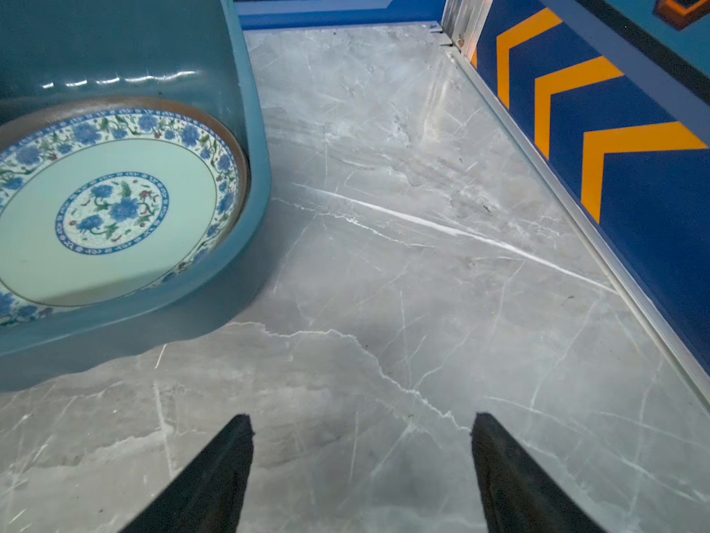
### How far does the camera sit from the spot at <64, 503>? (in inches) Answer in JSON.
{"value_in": 5.1}

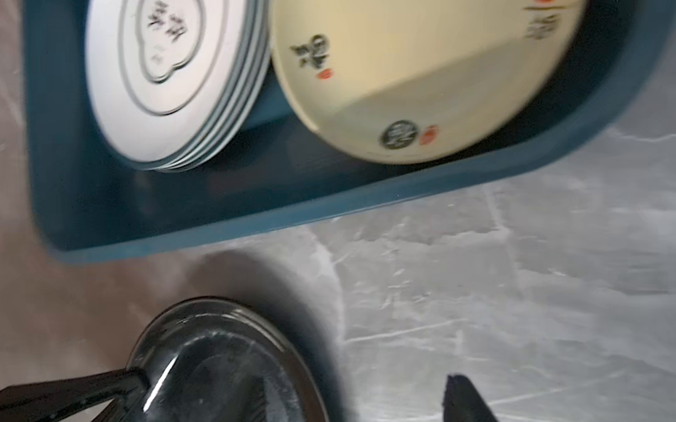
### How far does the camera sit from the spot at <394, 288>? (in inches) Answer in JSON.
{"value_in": 8.8}

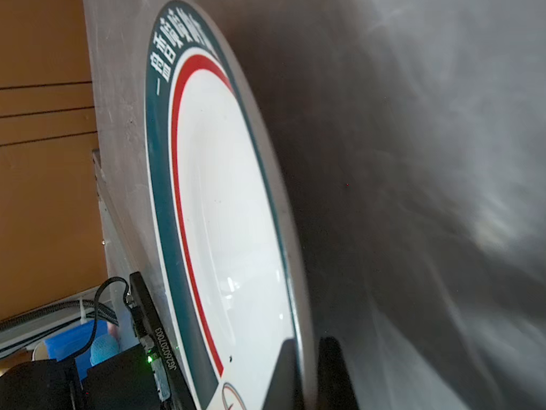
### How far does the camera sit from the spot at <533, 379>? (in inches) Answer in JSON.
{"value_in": 2.9}

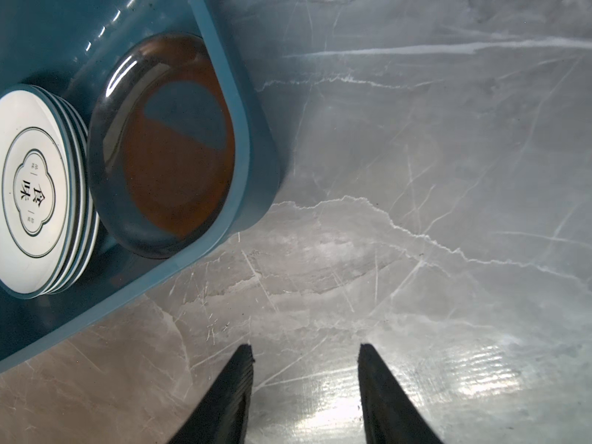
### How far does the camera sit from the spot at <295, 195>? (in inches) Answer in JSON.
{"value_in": 7.1}

